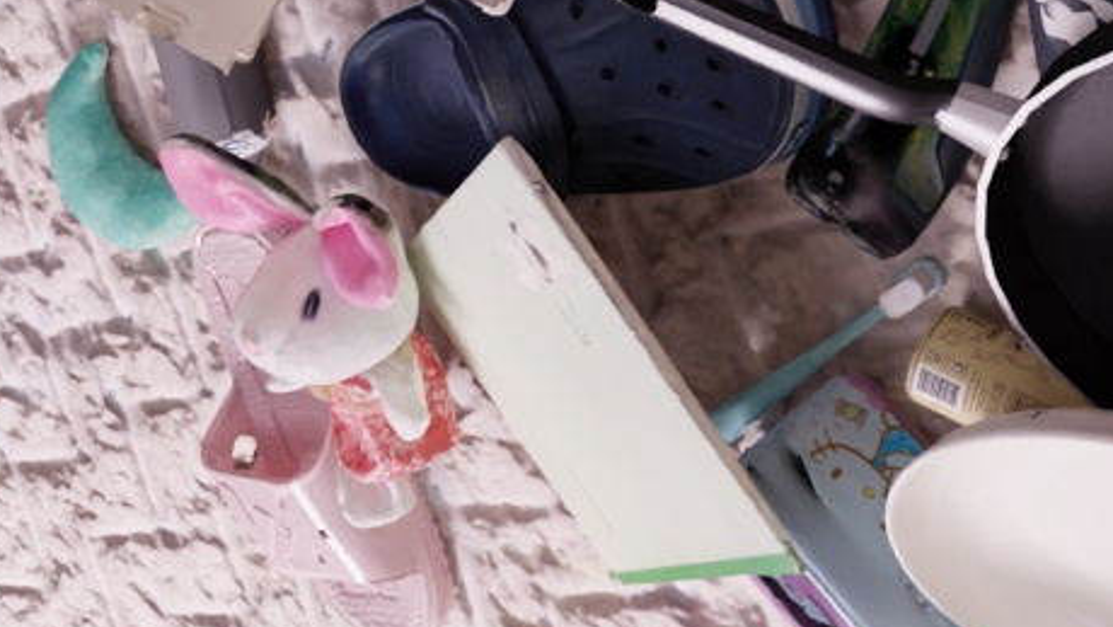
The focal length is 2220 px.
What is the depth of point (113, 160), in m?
1.073
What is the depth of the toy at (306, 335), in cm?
97.0
